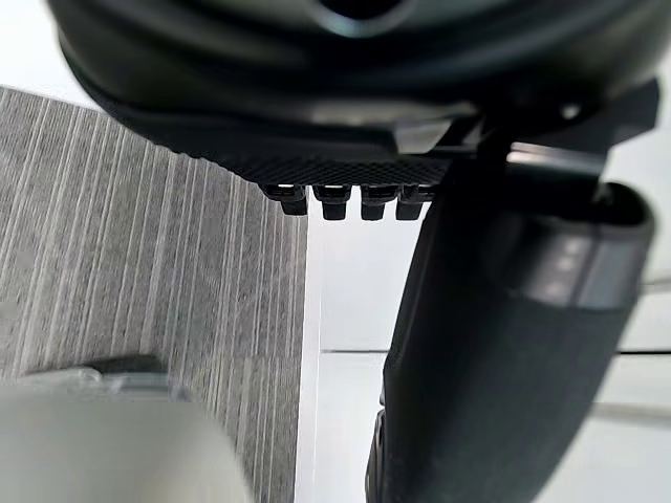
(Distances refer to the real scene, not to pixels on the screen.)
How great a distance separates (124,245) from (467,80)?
2.116ft

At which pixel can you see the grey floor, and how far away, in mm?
(137, 253), 552 mm

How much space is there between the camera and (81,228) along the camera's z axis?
52.1 cm

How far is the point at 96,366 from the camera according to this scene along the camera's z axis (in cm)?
50.0

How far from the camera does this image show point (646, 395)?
0.529 feet

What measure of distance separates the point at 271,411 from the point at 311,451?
0.374ft

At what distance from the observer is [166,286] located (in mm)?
564

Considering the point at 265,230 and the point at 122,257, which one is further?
the point at 265,230

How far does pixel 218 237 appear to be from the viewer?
0.619 meters

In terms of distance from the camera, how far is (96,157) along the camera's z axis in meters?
0.548

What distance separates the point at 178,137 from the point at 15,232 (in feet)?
2.126

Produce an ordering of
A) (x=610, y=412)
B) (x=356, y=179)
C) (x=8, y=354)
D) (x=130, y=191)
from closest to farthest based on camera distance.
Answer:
1. (x=356, y=179)
2. (x=610, y=412)
3. (x=8, y=354)
4. (x=130, y=191)

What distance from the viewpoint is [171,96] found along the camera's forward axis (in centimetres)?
5.0

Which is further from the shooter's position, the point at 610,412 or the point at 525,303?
the point at 610,412

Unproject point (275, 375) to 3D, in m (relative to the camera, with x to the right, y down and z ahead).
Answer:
(-0.150, 0.218, 0.626)

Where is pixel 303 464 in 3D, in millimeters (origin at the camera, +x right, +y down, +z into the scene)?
(-86, 362, 574)

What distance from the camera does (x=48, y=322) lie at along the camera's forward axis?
482 millimetres

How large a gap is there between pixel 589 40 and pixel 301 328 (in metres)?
0.660
